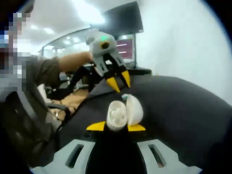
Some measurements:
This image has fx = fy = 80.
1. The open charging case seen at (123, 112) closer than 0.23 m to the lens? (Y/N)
Y
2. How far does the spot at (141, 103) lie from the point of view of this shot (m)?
0.191
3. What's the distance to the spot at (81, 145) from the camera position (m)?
0.052
